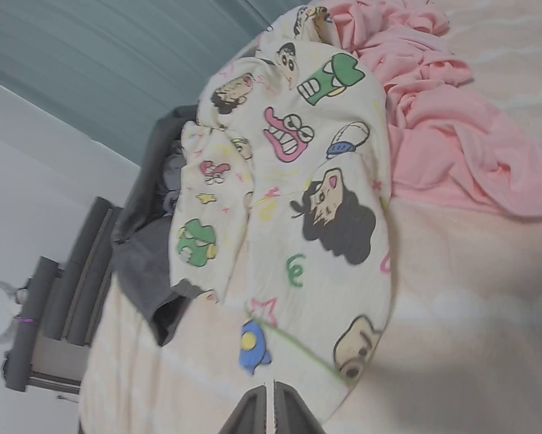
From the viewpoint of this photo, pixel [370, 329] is 0.113 metres away.
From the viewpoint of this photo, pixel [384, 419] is 0.087 metres away.
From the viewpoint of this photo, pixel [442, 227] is 0.125 metres away.
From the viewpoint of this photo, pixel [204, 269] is 0.231 metres away.
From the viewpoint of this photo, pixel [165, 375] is 0.212 metres away.
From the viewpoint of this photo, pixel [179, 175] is 0.309 metres away.
